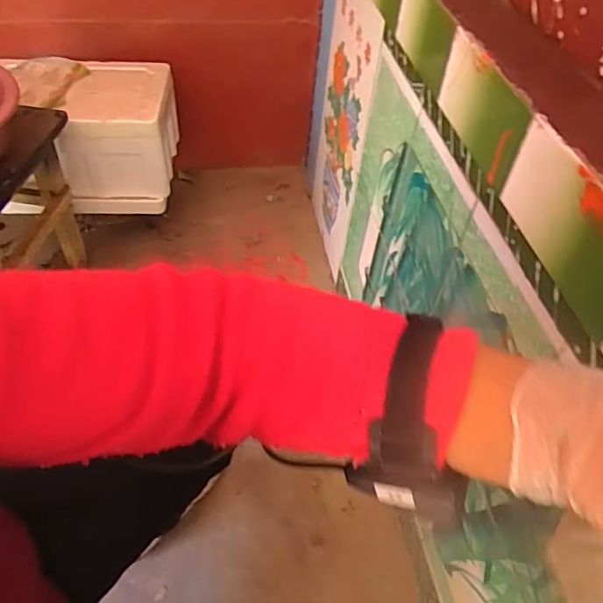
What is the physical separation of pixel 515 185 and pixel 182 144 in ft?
3.77

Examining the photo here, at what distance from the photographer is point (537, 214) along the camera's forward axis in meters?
0.40

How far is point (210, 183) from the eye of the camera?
145.8 centimetres

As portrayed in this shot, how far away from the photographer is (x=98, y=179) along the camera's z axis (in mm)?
1146

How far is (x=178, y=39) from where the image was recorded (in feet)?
4.00

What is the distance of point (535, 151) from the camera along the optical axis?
38.5 cm

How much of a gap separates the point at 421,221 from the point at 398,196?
0.301 ft

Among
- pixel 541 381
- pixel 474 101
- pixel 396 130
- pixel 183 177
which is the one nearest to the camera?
pixel 541 381

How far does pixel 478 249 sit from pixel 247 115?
3.136ft

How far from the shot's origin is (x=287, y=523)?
90.5 cm

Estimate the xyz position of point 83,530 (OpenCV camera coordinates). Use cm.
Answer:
(-19.8, 20.8, 49.7)

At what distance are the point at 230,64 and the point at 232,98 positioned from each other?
8.7 cm

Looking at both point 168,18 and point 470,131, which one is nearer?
point 470,131

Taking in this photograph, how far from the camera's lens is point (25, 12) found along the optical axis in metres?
1.10

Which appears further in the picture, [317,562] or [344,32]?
[344,32]

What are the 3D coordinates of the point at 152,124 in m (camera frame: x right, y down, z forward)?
(-0.284, -0.340, 1.046)

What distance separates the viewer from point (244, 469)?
976mm

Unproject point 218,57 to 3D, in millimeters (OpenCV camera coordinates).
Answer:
(-192, -567, 1269)

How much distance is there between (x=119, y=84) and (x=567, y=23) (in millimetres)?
961

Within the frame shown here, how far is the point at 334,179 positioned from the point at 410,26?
60.0cm

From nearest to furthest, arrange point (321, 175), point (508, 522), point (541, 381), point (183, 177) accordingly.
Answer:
1. point (541, 381)
2. point (508, 522)
3. point (321, 175)
4. point (183, 177)

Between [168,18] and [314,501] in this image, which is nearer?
[314,501]

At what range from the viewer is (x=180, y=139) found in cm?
139.6
